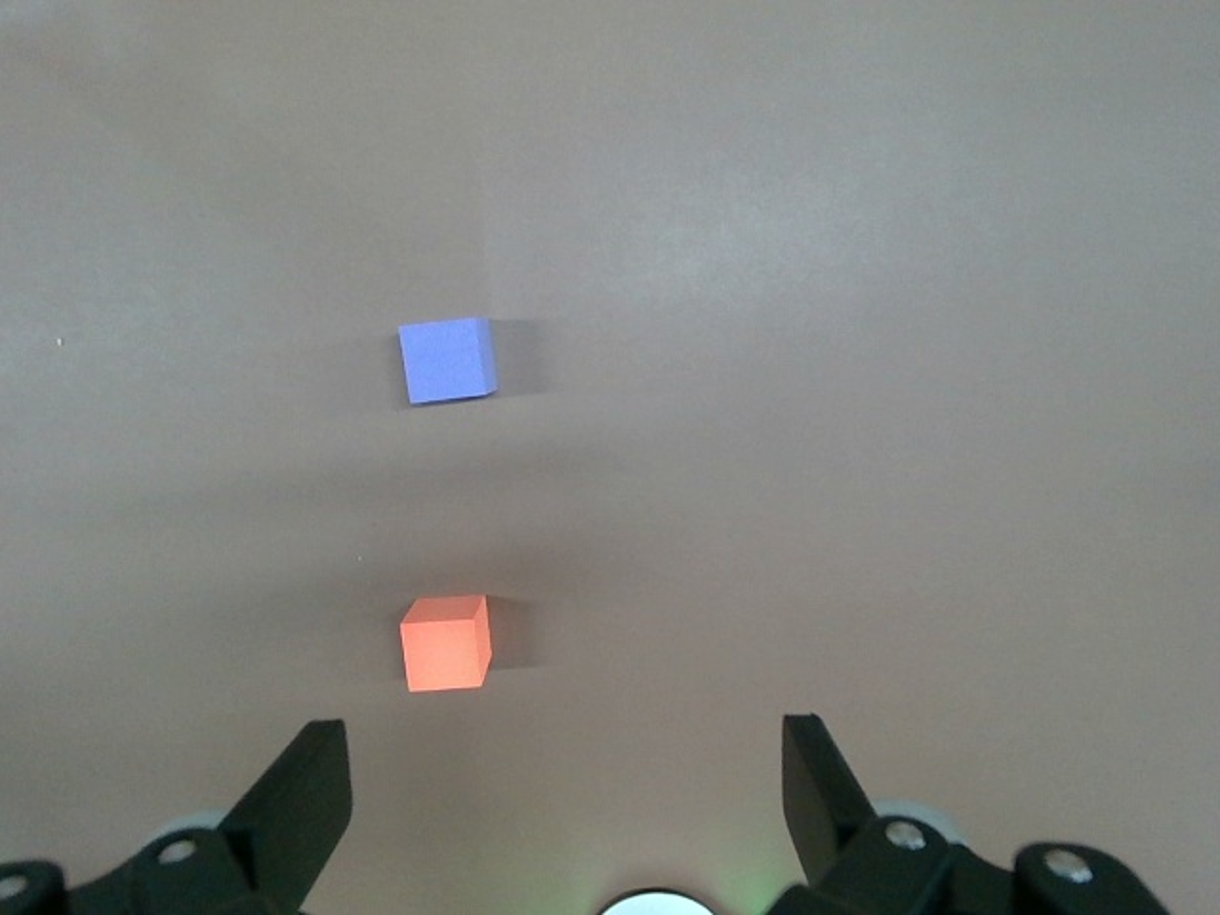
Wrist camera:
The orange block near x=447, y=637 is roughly 7 centimeters across.
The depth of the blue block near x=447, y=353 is 57 centimeters.
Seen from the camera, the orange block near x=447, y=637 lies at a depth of 61 centimeters.
